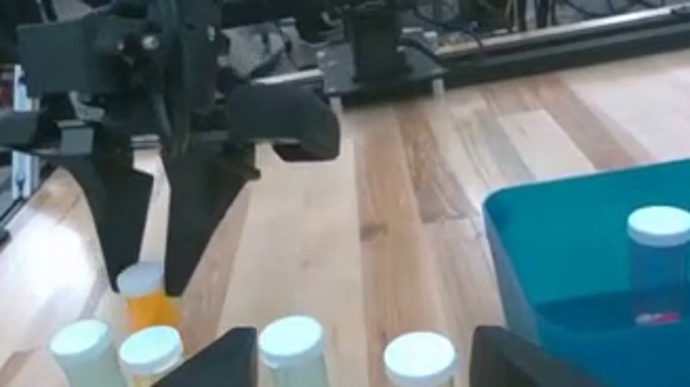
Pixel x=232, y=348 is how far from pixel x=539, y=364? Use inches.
1.6 in.

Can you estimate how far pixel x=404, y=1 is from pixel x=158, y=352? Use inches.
20.7 in.

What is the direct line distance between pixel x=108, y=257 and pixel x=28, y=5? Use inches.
18.3 in.

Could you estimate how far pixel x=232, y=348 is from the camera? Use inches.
3.7 in.

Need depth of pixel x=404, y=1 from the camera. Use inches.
28.1 in.

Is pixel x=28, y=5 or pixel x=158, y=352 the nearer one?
Pixel x=158, y=352.

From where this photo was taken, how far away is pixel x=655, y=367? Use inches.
9.9 in.

